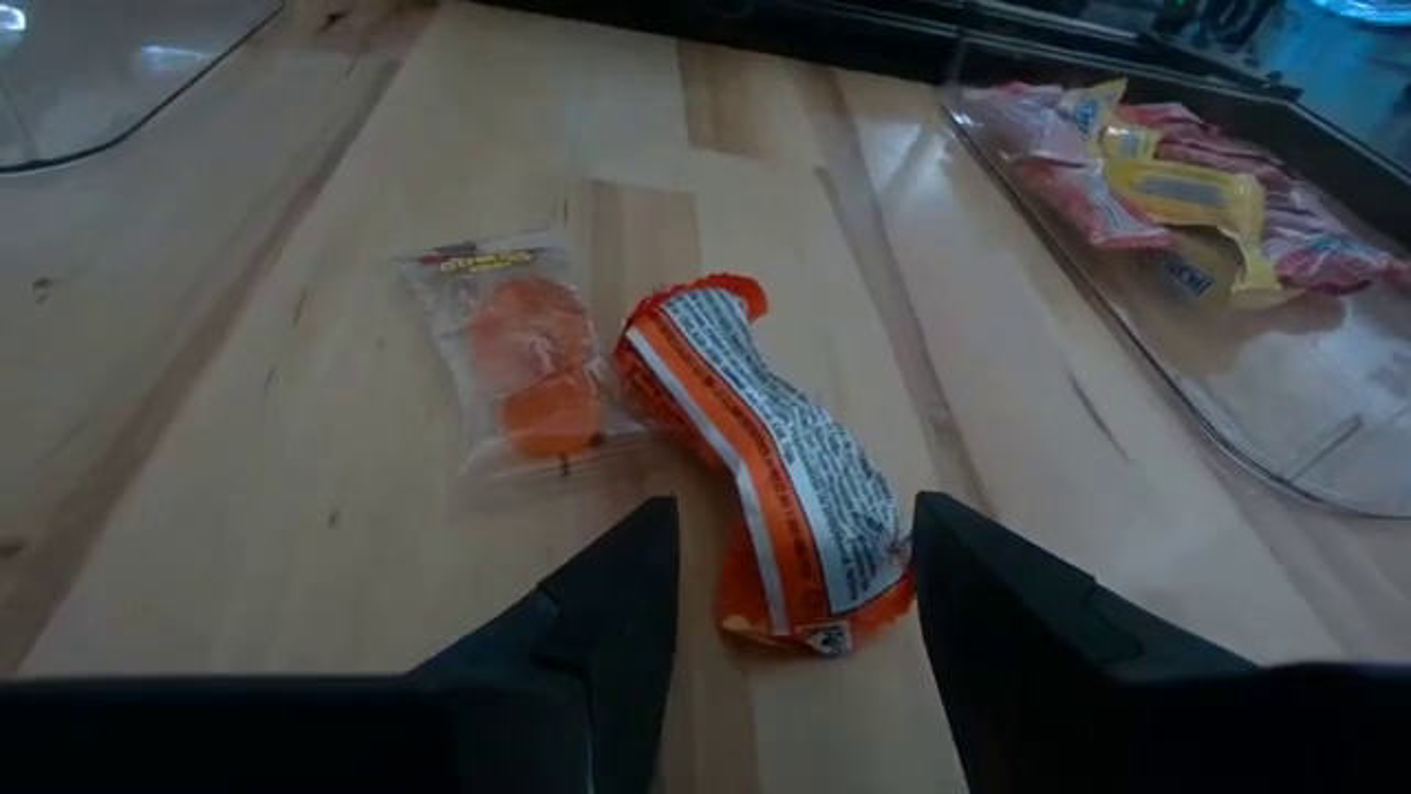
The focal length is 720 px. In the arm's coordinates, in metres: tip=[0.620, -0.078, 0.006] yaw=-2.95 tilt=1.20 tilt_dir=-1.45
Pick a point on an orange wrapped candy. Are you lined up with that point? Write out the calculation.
Orange wrapped candy: at (759, 477)
Going straight down, the gripper lands at: (779, 521)
Offset right in the picture ≈ -0.005 m
Offset up in the picture ≈ 0.003 m
Picture right, in the arm's axes = (cos(yaw), sin(yaw)) = (cos(-2.95), sin(-2.95)) = (-0.982, -0.190)
Picture up, in the arm's axes = (-sin(yaw), cos(yaw)) = (0.190, -0.982)
Move = offset right * picture right + offset up * picture up = -0.005 * (-0.982, -0.190) + 0.003 * (0.190, -0.982) = (0.005, -0.002) m
Target = tip + move = (0.620, -0.078) + (0.005, -0.002) = (0.625, -0.080) m
Length of the move = sqrt(0.005^2 + (-0.002)^2) = 0.005 m
Lined up (within 0.02 m)? 0.005 < 0.02, so yes
